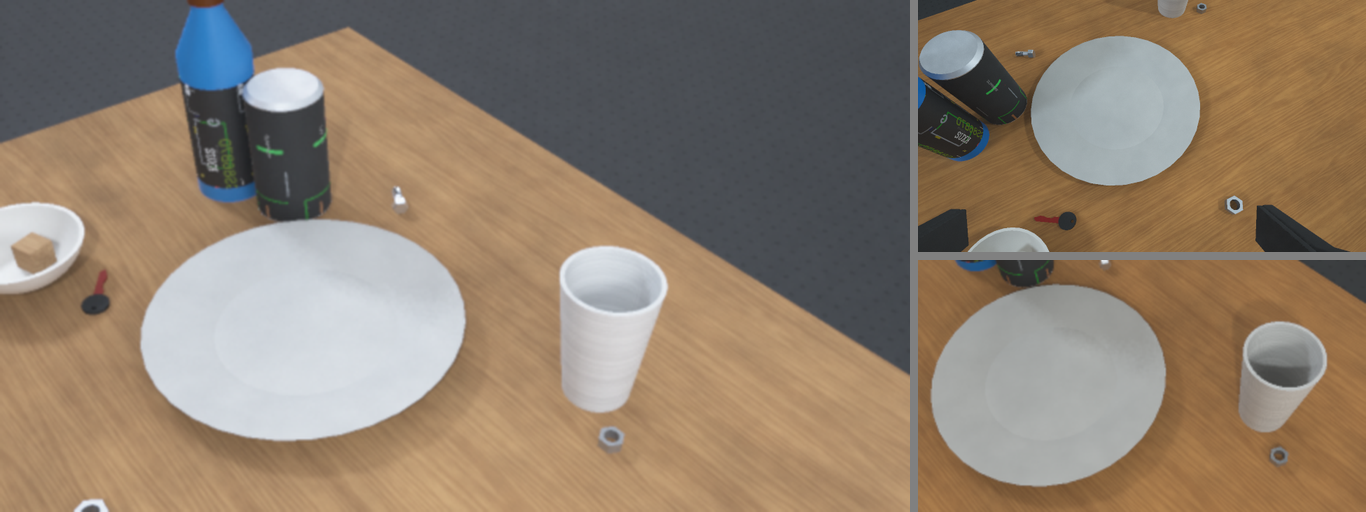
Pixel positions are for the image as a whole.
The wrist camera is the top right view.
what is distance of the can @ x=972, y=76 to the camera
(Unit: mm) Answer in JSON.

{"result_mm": 265}

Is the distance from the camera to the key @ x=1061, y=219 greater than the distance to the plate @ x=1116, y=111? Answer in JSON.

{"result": false}

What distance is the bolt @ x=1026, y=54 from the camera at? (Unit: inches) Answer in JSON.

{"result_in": 15.8}

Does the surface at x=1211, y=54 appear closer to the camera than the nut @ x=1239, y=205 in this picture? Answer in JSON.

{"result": false}

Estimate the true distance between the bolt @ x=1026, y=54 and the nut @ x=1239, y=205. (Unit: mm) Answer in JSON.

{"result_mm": 387}

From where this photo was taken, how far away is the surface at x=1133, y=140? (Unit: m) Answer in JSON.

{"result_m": 0.350}

